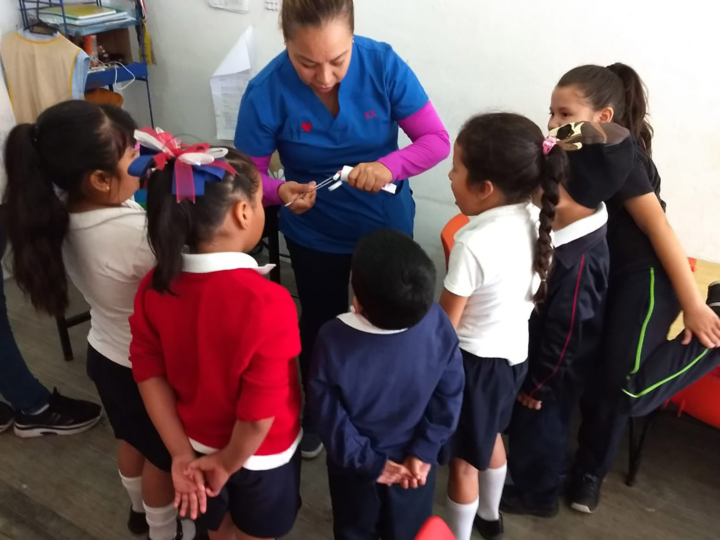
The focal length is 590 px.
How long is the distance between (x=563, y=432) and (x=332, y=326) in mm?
954

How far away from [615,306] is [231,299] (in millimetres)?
1026

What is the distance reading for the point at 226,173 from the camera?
42.5 inches

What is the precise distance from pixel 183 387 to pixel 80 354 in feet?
5.10

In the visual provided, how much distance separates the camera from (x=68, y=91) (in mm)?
2428

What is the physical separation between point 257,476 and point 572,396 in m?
0.94

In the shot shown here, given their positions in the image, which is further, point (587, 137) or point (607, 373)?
point (607, 373)

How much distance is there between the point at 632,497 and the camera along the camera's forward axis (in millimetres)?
1953

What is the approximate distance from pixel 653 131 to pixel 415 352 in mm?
1385

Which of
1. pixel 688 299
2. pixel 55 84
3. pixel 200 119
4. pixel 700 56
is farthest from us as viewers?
pixel 200 119

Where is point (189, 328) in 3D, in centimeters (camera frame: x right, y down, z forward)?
(-32, 11, 112)

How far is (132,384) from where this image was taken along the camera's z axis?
142 centimetres

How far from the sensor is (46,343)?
8.45 ft

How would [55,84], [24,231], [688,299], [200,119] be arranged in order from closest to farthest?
[24,231]
[688,299]
[55,84]
[200,119]

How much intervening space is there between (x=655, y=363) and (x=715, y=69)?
3.39 ft

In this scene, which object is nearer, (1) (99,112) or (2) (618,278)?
(1) (99,112)

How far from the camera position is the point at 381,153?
1.67 metres

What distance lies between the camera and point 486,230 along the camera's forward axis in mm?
1260

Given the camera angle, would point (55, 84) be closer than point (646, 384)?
No

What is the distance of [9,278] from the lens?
299 centimetres

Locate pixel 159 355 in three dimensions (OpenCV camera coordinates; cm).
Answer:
(-41, 17, 121)

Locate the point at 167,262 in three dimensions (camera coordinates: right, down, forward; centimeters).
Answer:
(-34, -1, 105)

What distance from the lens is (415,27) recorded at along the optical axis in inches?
91.3
